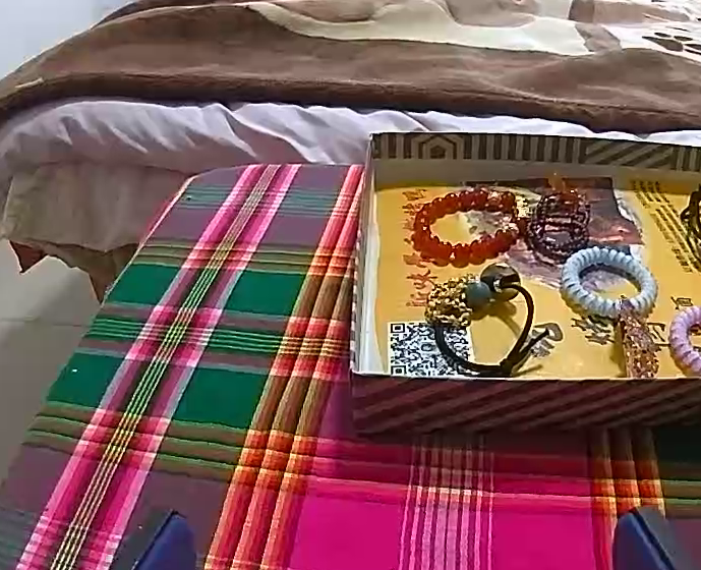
| the surface at (637, 406) to the surface at (167, 561) depth separation | 13.5 cm |
| depth reading for the surface at (454, 404) | 23.5 cm |
| the surface at (167, 561)–the surface at (116, 468) distance | 16.5 cm |
| depth to the surface at (629, 402) | 22.9 cm |
